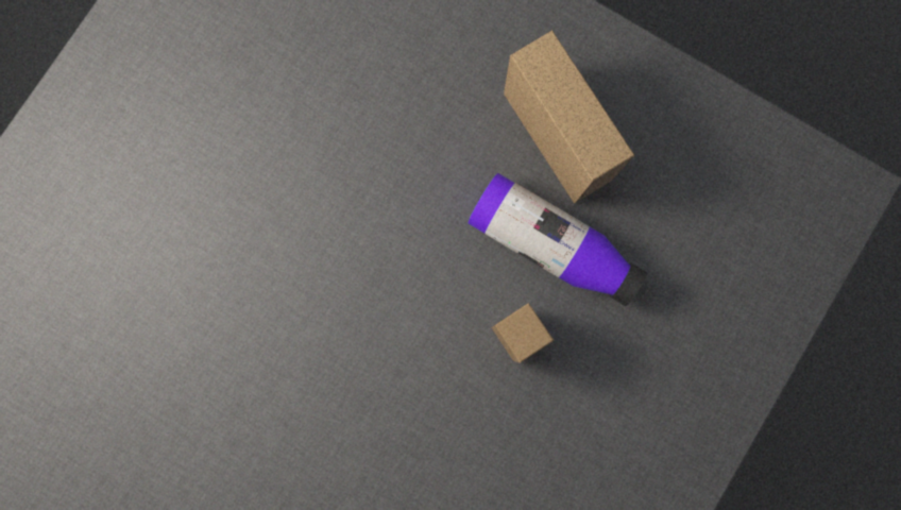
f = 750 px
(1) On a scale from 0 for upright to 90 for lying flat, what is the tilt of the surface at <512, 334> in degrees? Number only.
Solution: 90
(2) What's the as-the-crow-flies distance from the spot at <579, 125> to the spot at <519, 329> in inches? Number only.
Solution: 5.7
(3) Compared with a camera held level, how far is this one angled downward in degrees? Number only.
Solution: 83
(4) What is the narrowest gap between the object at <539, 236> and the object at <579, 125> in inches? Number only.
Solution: 0.6
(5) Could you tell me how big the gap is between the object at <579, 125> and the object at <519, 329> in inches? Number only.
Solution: 3.6
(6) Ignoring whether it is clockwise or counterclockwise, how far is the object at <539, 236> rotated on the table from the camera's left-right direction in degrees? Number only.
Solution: 31
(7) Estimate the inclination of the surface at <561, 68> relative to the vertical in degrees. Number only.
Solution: 90
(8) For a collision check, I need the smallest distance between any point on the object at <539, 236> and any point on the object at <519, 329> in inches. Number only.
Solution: 1.3
